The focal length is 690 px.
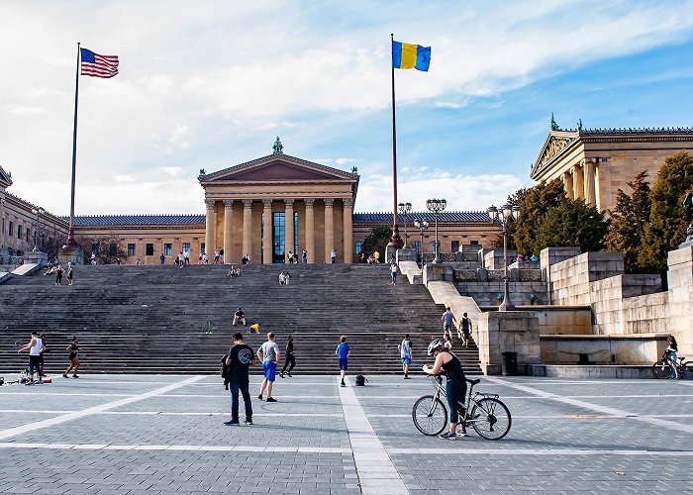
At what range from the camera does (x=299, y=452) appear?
31.8 feet

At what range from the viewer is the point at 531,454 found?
9.62 meters

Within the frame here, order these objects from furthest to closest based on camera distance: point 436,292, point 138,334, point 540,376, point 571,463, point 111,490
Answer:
1. point 436,292
2. point 138,334
3. point 540,376
4. point 571,463
5. point 111,490

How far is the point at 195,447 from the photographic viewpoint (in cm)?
1000

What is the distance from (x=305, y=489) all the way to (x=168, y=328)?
25.0 meters

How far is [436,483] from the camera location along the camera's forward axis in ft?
25.8

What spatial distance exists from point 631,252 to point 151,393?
35.1m

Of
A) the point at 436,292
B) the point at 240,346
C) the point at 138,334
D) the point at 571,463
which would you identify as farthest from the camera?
the point at 436,292

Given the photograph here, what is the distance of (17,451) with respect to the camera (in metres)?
9.55

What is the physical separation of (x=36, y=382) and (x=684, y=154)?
4013 centimetres

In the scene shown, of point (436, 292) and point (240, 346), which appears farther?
point (436, 292)

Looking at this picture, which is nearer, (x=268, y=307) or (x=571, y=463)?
(x=571, y=463)

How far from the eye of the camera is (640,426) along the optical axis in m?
12.3

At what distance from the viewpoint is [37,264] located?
47344 mm

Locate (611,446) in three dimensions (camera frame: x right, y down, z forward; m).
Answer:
(3.91, 2.95, 10.19)

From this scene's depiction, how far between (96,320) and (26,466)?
25206 millimetres

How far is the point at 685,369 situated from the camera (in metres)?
22.8

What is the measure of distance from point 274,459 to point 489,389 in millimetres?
11387

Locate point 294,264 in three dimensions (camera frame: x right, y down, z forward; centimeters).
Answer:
(-362, 121, 4803)

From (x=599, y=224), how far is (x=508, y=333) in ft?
99.8

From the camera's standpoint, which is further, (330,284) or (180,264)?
(180,264)

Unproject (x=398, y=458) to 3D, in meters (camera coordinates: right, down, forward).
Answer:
(0.70, 2.84, 9.27)

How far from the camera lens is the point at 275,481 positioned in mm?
7875
